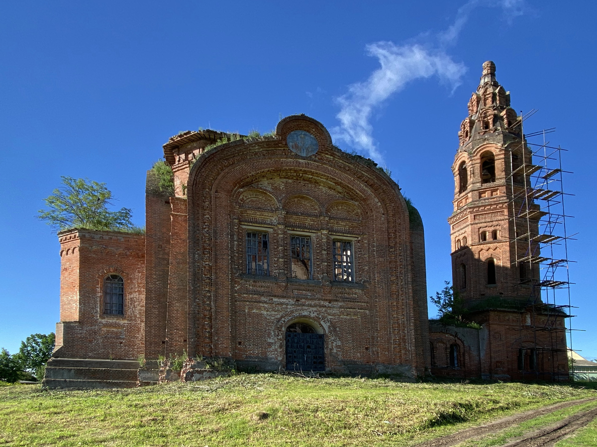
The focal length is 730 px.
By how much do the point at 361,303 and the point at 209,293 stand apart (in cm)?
554

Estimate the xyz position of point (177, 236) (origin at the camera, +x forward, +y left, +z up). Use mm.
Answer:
(22828, 3779, -411)

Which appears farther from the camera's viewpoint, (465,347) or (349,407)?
(465,347)

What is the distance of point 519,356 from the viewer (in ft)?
95.0

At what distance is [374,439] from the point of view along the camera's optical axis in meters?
14.6

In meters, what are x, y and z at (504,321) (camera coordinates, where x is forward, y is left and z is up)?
(28.92, -8.13, -3.86)

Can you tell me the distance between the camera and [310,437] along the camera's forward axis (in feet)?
47.7

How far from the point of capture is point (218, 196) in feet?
78.1

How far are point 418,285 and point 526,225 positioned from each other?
302 inches

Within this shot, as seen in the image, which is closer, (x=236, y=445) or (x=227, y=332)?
(x=236, y=445)

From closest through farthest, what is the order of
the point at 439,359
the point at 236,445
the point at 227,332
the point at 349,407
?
the point at 236,445 < the point at 349,407 < the point at 227,332 < the point at 439,359

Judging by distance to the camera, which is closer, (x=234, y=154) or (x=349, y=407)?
(x=349, y=407)

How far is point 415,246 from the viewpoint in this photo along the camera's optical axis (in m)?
26.5

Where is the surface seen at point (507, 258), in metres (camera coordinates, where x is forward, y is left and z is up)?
(30.41, -8.69, -1.46)

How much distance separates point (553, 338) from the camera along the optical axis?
1176 inches

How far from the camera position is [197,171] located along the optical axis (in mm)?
23422

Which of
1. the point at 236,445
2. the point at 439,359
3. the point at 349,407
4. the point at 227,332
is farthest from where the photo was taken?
the point at 439,359

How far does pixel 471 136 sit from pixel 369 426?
20.7 metres

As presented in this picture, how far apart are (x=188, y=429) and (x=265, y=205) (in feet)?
37.2

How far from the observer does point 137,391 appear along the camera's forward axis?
62.5ft

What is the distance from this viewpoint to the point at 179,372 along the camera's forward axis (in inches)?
852

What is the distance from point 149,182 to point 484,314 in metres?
14.2

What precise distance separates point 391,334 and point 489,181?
423 inches
